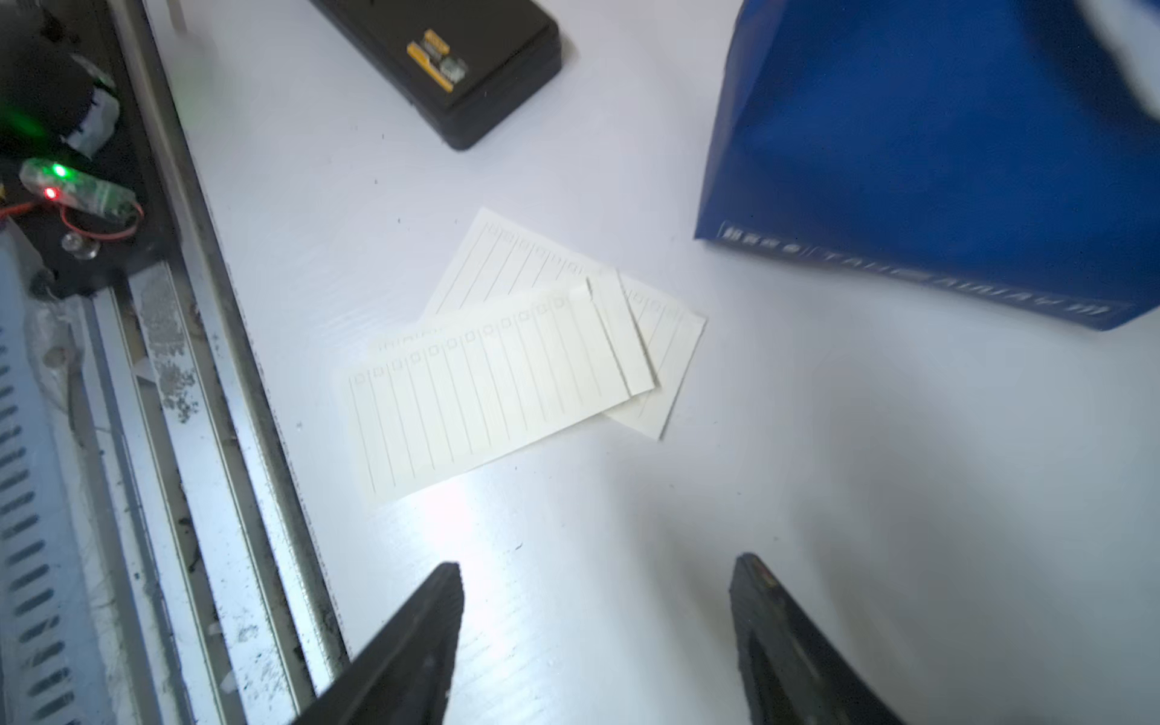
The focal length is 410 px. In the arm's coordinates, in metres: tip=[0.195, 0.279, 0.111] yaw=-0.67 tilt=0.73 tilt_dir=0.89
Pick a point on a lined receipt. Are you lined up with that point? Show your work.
Lined receipt: at (485, 381)
Going straight down, the gripper lands at: (589, 529)
Error right in the image ≈ -0.054 m
Error up in the image ≈ 0.066 m
Image right, in the arm's axes = (cos(yaw), sin(yaw)) = (cos(-0.67), sin(-0.67)) = (0.784, -0.621)
Image up, in the arm's axes = (-sin(yaw), cos(yaw)) = (0.621, 0.784)
Move = error right × image right + error up × image up = -0.054 × (0.784, -0.621) + 0.066 × (0.621, 0.784) = (-0.001, 0.085) m
New position = tip + move = (0.195, 0.279) + (-0.001, 0.085) = (0.194, 0.364) m
Length of the move = √((-0.001)² + 0.085²) = 0.085 m
Lined up (within 0.02 m)? 0.085 ≥ 0.02, so no
